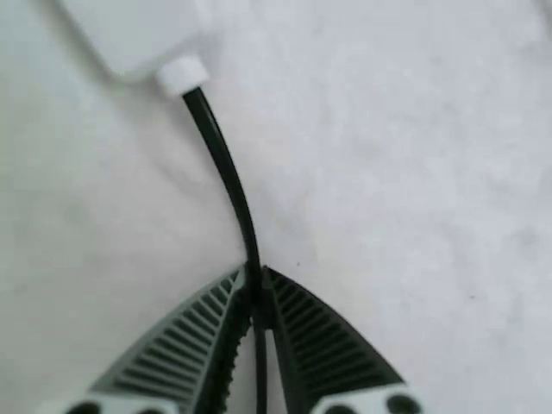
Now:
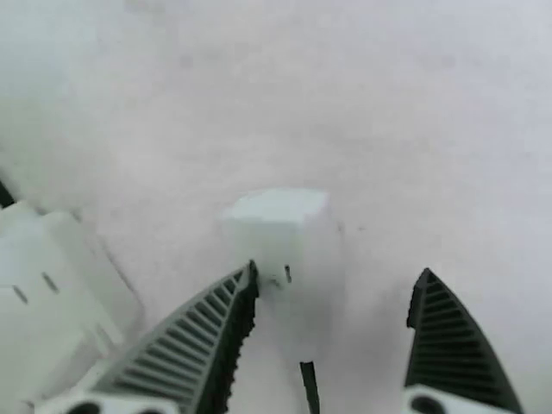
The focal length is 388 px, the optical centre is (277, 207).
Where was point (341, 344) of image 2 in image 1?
out of view
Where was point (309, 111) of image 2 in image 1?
hidden
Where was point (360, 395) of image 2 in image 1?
out of view
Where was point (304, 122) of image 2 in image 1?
hidden
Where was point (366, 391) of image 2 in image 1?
out of view
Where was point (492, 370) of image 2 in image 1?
on the gripper
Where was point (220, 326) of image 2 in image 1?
on the gripper
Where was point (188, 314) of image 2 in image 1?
on the gripper
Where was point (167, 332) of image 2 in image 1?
on the gripper
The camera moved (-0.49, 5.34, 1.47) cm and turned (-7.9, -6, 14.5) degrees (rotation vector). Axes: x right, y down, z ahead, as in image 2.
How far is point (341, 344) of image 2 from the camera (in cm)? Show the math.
Same point in image 1: out of view, so can't triangulate
Estimated depth ≈ 15.1 cm
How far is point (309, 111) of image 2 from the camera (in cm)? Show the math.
Same point in image 1: hidden, so can't triangulate
Estimated depth ≈ 11.7 cm
